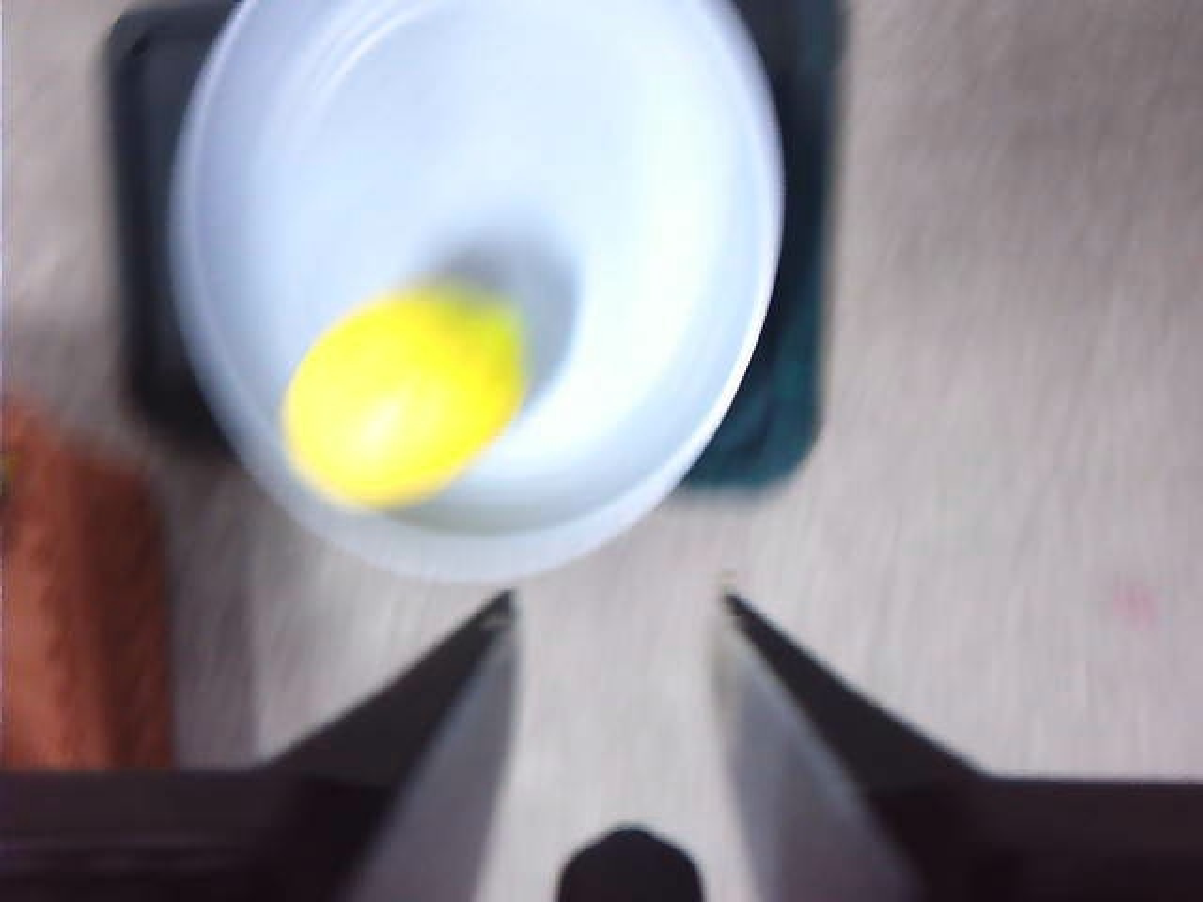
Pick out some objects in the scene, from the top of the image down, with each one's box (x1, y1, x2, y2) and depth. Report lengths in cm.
white bowl: [173, 0, 782, 581], 24.3 cm
dark green tray: [107, 0, 842, 487], 30.7 cm
yellow lemon: [280, 282, 526, 507], 22.4 cm
orange brown object: [0, 398, 171, 770], 28.1 cm

